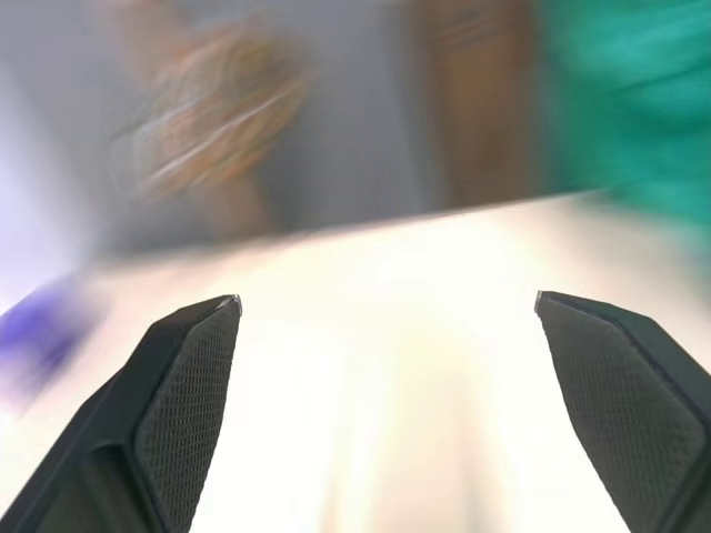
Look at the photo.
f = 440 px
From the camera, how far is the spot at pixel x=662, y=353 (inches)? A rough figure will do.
About 3 in
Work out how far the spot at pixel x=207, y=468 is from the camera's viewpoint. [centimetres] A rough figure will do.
About 8 cm
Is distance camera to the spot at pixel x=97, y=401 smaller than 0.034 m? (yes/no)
No
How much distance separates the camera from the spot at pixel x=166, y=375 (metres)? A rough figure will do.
About 0.07 m
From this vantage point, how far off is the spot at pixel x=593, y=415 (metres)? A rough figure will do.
About 0.08 m
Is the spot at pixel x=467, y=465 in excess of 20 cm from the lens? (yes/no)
Yes
